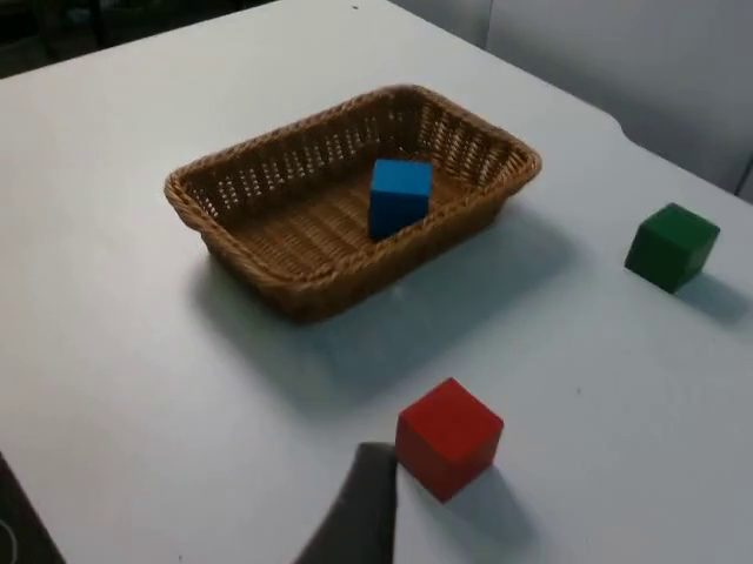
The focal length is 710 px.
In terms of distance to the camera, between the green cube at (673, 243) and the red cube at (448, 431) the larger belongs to the green cube.
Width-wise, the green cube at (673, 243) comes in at 66 millimetres.
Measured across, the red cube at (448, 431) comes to 67 millimetres.
